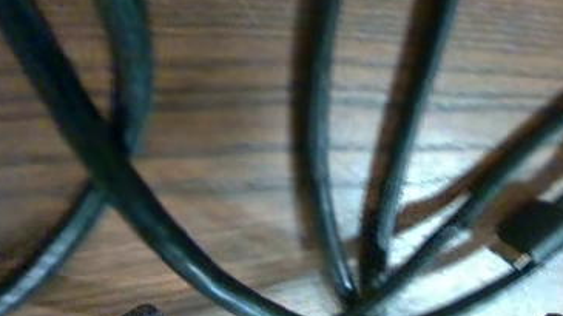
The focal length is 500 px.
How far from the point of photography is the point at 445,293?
154 mm

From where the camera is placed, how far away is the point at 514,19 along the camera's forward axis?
5.06 inches

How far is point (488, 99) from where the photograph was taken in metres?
0.135

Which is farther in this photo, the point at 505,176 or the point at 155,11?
the point at 505,176

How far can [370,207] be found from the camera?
13.3cm

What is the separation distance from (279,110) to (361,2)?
31 millimetres

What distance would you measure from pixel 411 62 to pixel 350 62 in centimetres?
1.7

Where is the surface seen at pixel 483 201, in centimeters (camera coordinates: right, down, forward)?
(5.9, 1.3, 13.9)

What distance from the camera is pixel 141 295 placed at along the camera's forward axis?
0.393 feet

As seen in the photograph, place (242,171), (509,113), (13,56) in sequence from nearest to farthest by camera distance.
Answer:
(13,56)
(242,171)
(509,113)

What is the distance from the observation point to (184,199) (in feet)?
0.379

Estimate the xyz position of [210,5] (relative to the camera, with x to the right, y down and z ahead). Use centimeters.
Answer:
(-1.4, -3.1, 10.4)

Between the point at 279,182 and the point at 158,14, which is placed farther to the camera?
the point at 279,182

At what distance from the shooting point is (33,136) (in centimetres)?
10.2

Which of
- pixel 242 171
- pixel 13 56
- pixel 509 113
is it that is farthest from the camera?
pixel 509 113

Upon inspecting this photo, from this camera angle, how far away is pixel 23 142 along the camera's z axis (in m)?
0.102

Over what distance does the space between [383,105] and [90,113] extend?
66 mm

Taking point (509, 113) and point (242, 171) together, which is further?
point (509, 113)

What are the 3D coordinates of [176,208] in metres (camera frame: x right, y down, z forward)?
(-0.023, 0.011, 0.116)

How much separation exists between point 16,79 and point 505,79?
0.116 m

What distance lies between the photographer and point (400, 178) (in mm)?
130

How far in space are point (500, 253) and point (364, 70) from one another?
0.255ft
